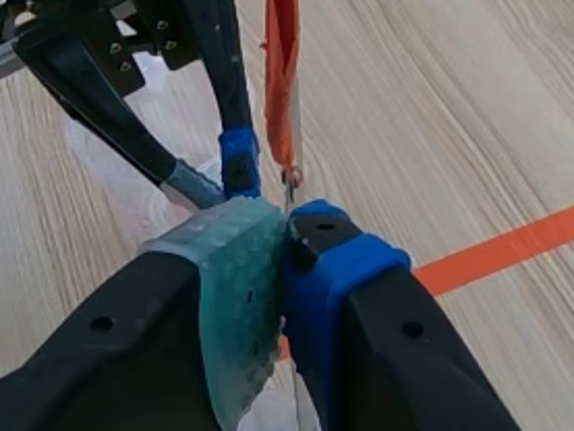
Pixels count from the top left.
**Depth of pixel [398, 46] from the viewer?
[A] 1150 mm [B] 542 mm**
[B] 542 mm

**Determine whether pixel [481, 262] is positioned at a distance of less than 300 mm from the camera.
[A] No [B] Yes**
[A] No

**I'm trying to figure out if pixel [83, 226] or pixel [212, 305] is closer to the camera. Which?
[A] pixel [83, 226] [B] pixel [212, 305]**
[B] pixel [212, 305]

**Where along the depth axis is pixel [531, 48], counting from the camera?
[A] 533 mm [B] 931 mm [C] 1628 mm**
[A] 533 mm

**Does pixel [135, 237] or pixel [338, 268] sit farther from the camera?
[A] pixel [338, 268] [B] pixel [135, 237]**
[B] pixel [135, 237]

**Not the pixel distance, the real one: how far is pixel [212, 305] from pixel [531, 48]?
[A] 222 mm [B] 478 mm**
[B] 478 mm

**Give an estimate of the distance between pixel [398, 46] and pixel [481, 262].
[A] 171 mm [B] 90 mm**
[A] 171 mm

